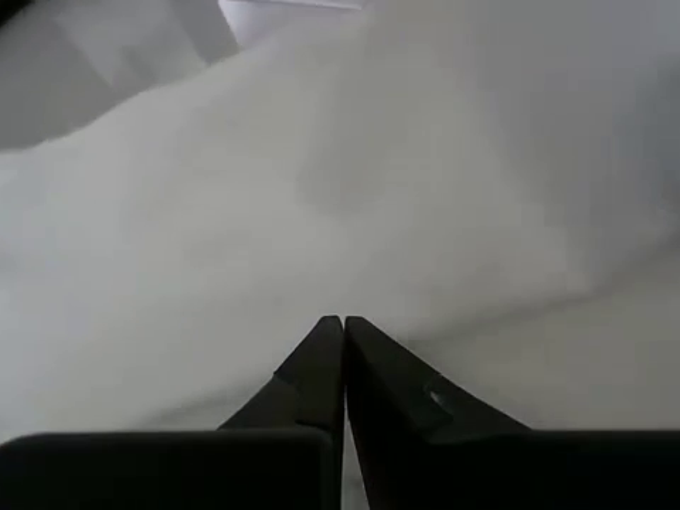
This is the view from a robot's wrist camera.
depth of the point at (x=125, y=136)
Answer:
The point at (x=125, y=136) sits about 23 cm away.
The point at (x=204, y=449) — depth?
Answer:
The point at (x=204, y=449) sits about 3 cm away.
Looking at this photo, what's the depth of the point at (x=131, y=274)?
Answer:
The camera is 18 cm from the point at (x=131, y=274).
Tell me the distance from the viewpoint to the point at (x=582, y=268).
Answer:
Roughly 13 cm from the viewpoint.
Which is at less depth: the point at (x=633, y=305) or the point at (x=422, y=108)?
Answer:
It's the point at (x=633, y=305).
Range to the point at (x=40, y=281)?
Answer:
That's 19 cm.
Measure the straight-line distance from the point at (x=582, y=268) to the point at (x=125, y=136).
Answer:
I'd say 22 cm.
